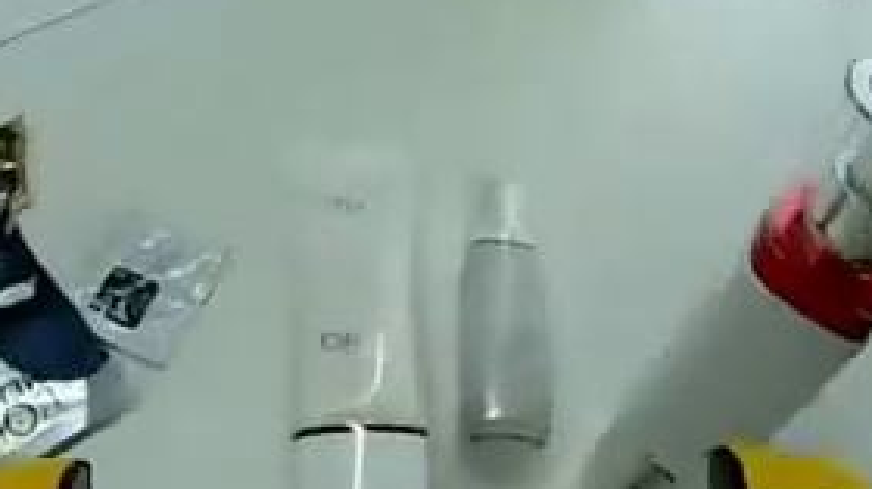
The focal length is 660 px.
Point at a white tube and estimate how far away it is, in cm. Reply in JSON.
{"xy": [359, 415], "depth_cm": 19.0}
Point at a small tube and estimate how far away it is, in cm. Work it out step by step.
Location: (506, 316)
Opposite edges: (462, 314), (546, 314)
Size in pixels = 546 - 462 = 84 px
Physical size: about 3.1 cm
Depth = focal length * physical size / size in pixels = 660 * 3.1 / 84 = 24.4 cm
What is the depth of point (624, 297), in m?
0.278
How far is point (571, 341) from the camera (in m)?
0.257
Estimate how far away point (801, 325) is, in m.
0.122
